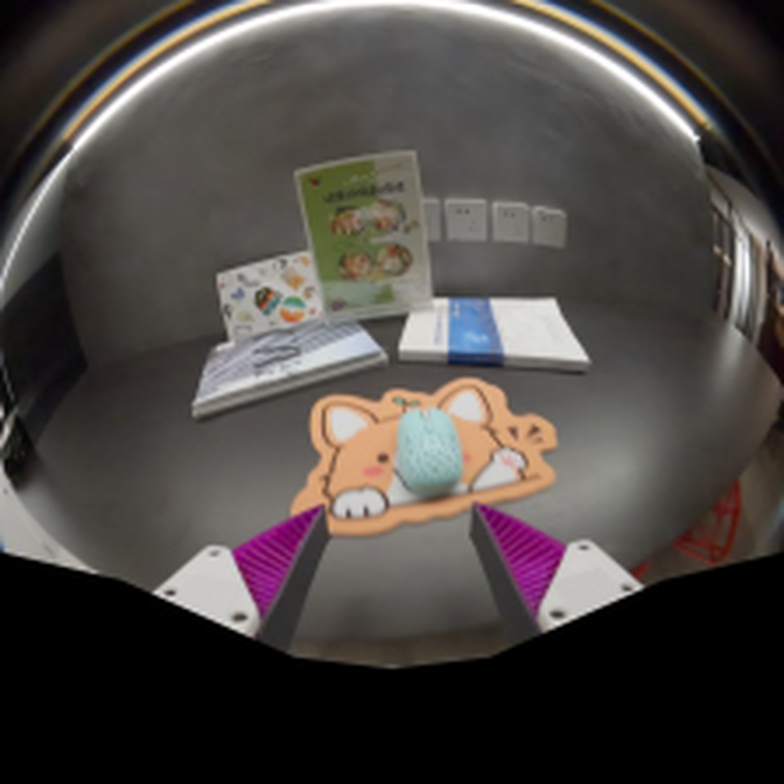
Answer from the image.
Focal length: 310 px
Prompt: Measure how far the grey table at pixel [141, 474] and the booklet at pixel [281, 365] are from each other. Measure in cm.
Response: 27.7 centimetres.

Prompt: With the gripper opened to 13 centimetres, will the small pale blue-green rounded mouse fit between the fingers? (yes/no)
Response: Yes.

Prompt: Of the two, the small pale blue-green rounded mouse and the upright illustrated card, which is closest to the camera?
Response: The small pale blue-green rounded mouse.

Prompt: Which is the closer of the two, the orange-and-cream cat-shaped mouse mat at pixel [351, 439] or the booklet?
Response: The orange-and-cream cat-shaped mouse mat.

